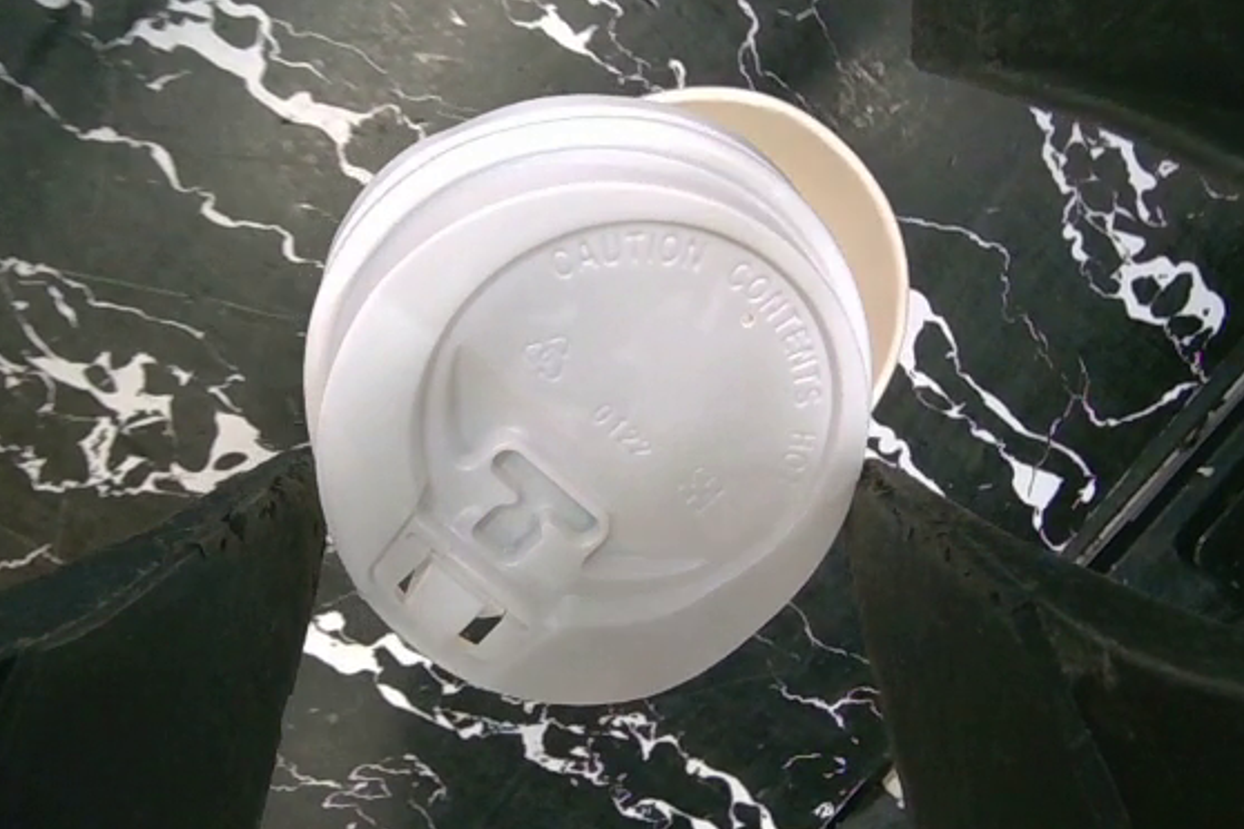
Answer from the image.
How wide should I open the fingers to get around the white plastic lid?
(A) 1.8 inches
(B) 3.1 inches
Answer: (B)
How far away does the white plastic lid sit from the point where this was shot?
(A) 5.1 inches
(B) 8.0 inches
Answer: (A)
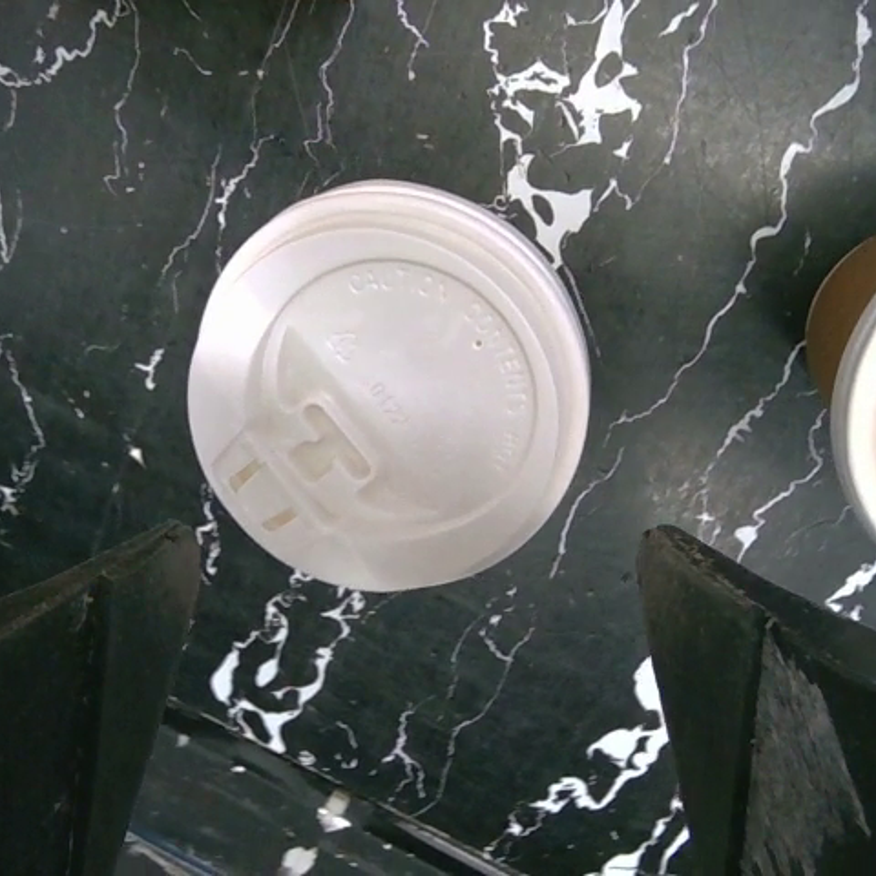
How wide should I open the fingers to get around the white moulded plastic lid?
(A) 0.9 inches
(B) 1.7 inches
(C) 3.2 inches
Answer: (C)
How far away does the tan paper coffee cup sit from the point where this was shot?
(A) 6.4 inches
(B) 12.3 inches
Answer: (A)
